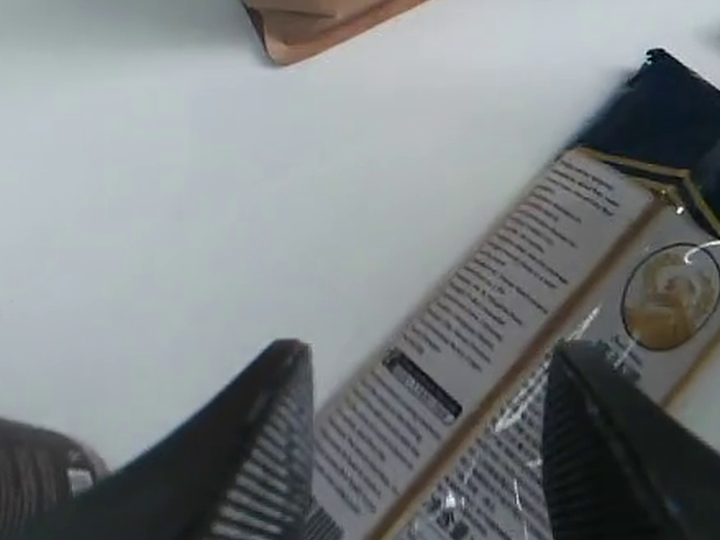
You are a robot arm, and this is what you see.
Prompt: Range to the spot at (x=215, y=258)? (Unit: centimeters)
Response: 36.3 cm

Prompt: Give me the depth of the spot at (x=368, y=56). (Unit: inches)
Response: 15.2 in

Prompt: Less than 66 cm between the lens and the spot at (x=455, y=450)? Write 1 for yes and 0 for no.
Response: 1

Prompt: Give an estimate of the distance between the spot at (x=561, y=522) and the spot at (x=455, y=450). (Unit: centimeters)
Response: 18.3 cm

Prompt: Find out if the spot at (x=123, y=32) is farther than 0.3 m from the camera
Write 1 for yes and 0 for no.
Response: 1

